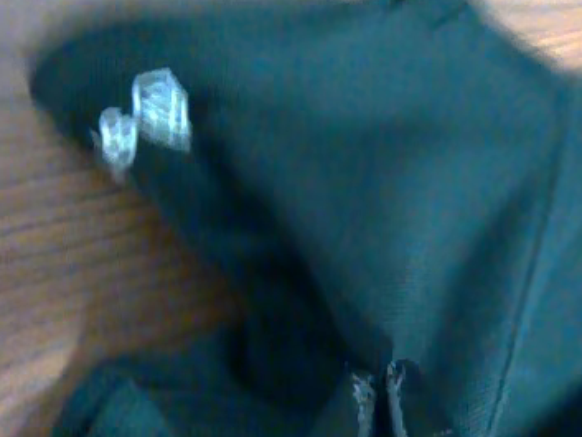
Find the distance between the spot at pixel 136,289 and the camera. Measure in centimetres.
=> 15.2
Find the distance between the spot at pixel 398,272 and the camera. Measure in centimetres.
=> 16.5
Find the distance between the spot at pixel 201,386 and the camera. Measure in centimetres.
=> 14.7
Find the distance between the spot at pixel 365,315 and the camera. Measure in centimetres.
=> 15.7
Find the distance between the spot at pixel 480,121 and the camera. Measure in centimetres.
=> 19.1
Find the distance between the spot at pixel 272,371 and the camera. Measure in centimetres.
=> 15.0
